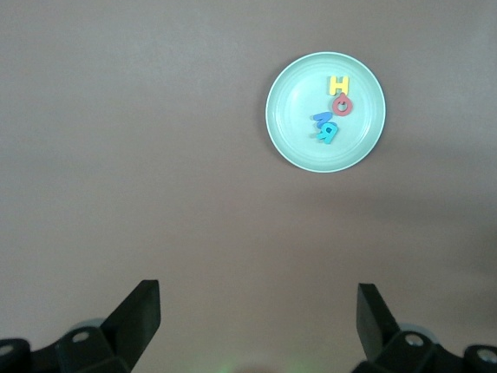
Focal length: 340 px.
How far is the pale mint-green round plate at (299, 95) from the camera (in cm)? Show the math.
True size ≈ 19.8 cm
Opposite edges: (325, 52), (325, 172)
Size in the image = 172 − 52 = 120 px
Distance from the camera = focal length × true size ÷ size in the image = 340 × 19.8 ÷ 120 = 56.1 cm
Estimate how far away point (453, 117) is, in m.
0.582
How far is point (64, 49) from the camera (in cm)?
57.1
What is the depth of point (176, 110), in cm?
59.0
